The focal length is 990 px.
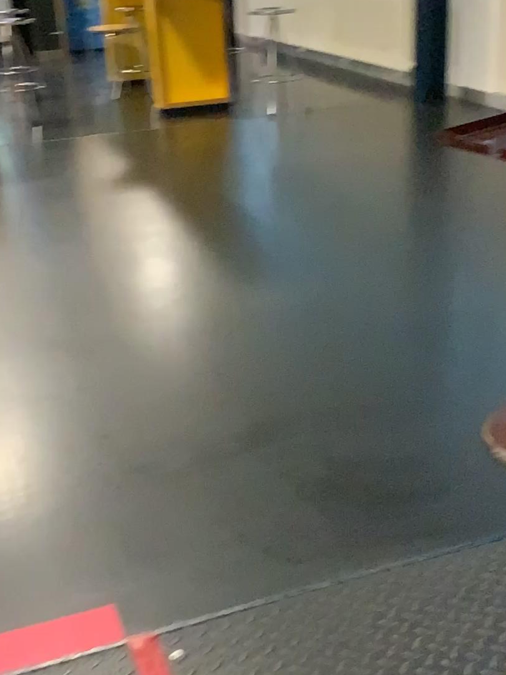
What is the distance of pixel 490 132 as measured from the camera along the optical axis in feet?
6.63

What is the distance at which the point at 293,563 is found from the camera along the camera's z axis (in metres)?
1.83

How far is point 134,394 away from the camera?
2518 millimetres

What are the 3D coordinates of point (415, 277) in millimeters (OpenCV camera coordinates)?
(525, -193, 3205)

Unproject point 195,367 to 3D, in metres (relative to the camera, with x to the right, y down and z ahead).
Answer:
(-0.15, 0.08, 2.65)

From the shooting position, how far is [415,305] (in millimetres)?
2974

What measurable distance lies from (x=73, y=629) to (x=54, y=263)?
204 cm

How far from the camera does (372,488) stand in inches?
80.5

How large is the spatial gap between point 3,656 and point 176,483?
1.90ft

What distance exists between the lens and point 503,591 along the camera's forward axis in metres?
1.71

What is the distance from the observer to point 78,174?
189 inches

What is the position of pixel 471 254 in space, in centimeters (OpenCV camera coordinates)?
(75, -28, 339)

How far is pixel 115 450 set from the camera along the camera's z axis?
7.40 feet

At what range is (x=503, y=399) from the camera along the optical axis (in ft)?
7.77

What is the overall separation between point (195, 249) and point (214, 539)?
6.02 ft
